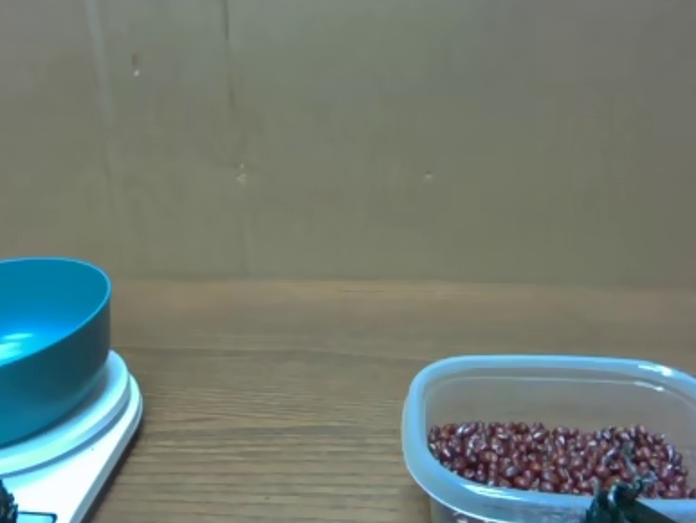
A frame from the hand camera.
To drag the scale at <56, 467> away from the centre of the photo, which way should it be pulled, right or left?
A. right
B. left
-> B
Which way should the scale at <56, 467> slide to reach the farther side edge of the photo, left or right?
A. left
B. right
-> B
